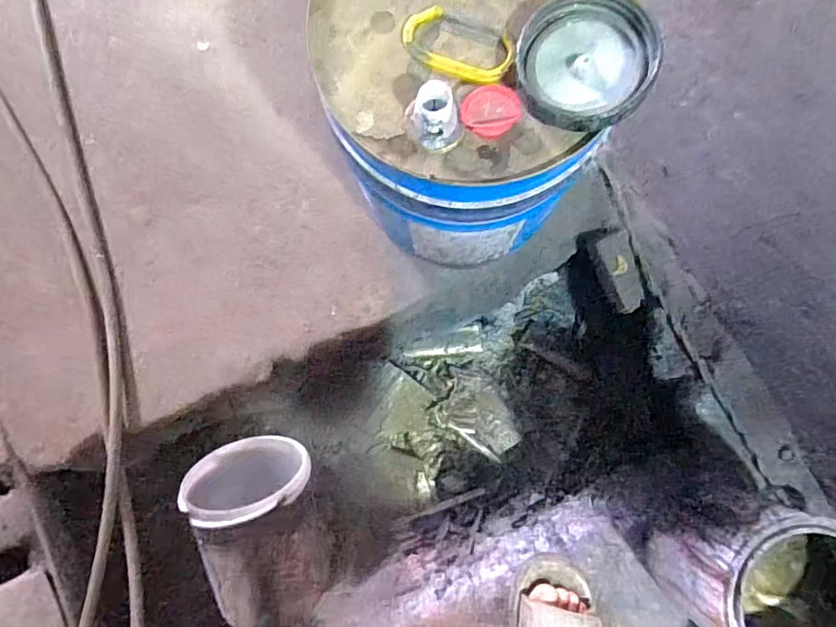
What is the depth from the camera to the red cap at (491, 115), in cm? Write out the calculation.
Edges: (459, 111), (524, 111)
True size across the line of sight ~ 4.9 cm
Size in pixels = 524 - 459 = 65 px
Focal length ~ 530 px
Distance = focal length * true size / size in pixels = 530 * 4.9 / 65 = 40.0 cm
